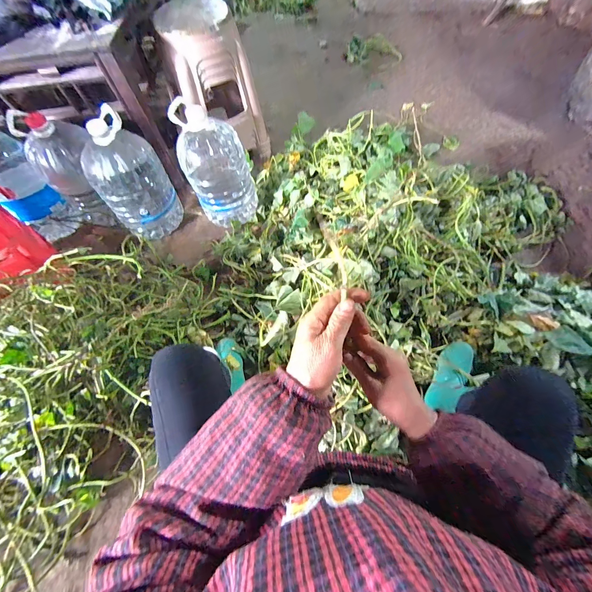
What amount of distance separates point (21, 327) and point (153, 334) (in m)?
0.31

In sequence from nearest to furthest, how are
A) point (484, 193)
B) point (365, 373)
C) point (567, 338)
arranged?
point (365, 373) → point (567, 338) → point (484, 193)

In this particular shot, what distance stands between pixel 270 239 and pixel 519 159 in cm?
121.1

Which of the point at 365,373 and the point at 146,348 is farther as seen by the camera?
the point at 146,348

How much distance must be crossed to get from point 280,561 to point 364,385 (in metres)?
0.19

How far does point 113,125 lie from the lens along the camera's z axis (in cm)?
89.8

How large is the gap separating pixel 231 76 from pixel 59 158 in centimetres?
71.1

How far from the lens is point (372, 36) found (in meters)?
1.94

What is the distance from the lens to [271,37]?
2132 millimetres

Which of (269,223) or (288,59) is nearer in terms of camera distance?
(269,223)

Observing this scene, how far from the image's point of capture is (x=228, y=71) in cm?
109.7

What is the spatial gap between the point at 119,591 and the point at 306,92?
7.410 feet

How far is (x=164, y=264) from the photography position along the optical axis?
117.1 cm

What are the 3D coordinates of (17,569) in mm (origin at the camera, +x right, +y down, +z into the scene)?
(-609, 599, 612)

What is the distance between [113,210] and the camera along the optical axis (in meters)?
1.10

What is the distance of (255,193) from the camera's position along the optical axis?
124.7cm

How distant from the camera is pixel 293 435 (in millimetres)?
248

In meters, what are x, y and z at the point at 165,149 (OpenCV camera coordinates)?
(-0.552, -0.620, 1.187)

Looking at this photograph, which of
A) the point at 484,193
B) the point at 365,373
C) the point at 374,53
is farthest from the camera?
the point at 374,53

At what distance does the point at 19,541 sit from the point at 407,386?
91.4 cm

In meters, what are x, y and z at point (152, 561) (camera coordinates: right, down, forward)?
(-0.115, 0.213, 0.224)

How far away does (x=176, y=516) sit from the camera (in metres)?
0.25
